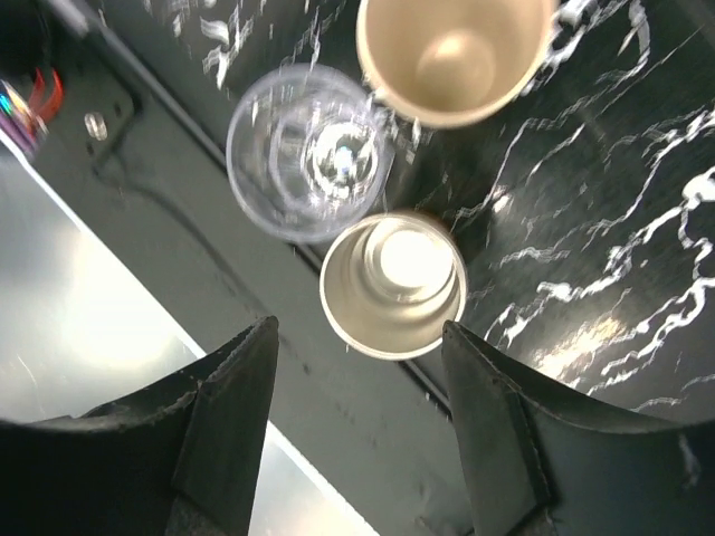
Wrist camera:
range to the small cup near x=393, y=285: 30.2cm.
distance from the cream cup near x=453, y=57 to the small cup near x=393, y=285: 14.9cm.
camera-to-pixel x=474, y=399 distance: 10.5cm.
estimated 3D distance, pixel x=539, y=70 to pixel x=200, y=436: 27.9cm.
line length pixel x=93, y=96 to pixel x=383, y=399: 31.6cm.
